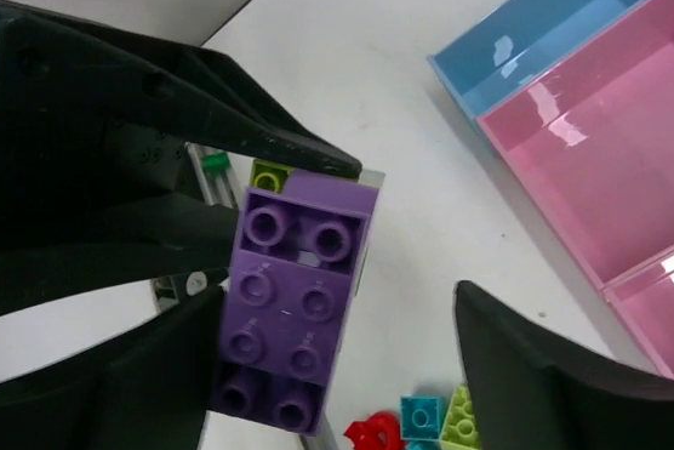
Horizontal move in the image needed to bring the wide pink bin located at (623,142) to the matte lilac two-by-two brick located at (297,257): left.
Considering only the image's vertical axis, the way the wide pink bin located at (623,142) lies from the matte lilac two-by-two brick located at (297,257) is up.
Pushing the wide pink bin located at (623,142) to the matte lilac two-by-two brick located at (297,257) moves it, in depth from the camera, closer
